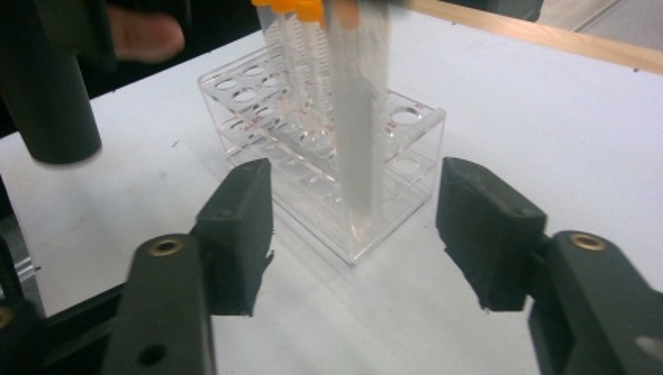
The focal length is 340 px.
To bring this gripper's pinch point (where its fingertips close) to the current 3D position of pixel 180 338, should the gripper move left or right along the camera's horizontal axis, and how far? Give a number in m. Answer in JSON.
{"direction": "left", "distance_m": 0.032}

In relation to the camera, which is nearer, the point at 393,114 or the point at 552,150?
the point at 393,114

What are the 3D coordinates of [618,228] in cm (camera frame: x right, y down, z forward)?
(17.9, 2.6, 21.0)

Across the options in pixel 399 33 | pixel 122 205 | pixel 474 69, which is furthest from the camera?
pixel 399 33

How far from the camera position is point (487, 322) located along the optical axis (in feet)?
0.59

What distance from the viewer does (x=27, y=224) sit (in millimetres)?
261

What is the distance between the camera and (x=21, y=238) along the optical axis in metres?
0.25

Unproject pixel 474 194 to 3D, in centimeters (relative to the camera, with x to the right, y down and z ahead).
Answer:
(3.6, 0.2, 8.5)

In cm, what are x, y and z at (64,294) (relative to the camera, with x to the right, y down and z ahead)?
(-17.0, 6.9, 21.6)

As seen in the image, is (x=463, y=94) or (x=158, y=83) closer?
(x=463, y=94)

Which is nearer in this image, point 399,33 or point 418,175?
point 418,175

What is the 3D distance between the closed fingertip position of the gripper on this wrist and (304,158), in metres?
0.08

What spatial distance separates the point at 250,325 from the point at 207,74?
31.9 centimetres

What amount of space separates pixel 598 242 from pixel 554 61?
0.36 metres

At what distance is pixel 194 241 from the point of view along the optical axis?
7.2 cm

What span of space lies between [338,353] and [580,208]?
0.600ft

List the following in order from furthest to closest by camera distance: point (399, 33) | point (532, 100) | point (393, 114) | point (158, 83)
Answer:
point (399, 33) → point (158, 83) → point (532, 100) → point (393, 114)

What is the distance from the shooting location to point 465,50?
381mm

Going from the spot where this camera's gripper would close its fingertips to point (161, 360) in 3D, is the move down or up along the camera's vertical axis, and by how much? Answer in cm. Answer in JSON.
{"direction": "down", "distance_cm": 1.9}

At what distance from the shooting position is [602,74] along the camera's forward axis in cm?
32.4

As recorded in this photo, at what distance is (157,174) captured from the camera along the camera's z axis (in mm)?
288

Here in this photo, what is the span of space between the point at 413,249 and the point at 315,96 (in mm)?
117

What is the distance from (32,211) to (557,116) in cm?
44.2

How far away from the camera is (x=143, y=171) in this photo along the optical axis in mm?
291

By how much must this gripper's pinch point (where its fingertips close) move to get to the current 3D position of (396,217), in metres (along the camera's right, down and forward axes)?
(0.035, 0.014, 0.117)

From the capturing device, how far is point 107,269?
0.23 m

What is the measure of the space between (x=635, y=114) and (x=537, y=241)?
0.30 metres
